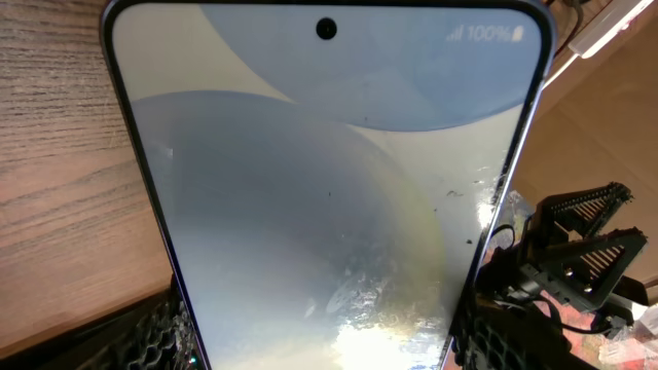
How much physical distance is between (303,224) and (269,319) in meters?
0.03

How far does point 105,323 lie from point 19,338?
6.1cm

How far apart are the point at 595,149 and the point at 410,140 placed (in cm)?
94.1

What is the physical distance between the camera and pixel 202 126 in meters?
0.06

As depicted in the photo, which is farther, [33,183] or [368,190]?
[33,183]

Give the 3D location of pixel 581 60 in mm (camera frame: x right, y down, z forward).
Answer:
(438, -219, 575)

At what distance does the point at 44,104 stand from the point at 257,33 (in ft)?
0.34

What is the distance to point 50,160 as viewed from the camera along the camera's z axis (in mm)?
132

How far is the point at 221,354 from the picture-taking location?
98 mm

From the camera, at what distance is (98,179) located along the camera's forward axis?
15.4 cm

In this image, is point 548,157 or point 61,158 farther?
point 548,157

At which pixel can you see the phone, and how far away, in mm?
(329,185), 70 mm

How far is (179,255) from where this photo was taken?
0.258 ft

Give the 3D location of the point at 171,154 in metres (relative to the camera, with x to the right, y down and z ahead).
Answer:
(-0.031, -0.006, 0.066)

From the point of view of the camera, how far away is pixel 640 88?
0.70m

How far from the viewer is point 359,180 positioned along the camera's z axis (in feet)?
0.23

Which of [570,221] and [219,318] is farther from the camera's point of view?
[570,221]

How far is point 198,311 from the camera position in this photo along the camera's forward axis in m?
0.09
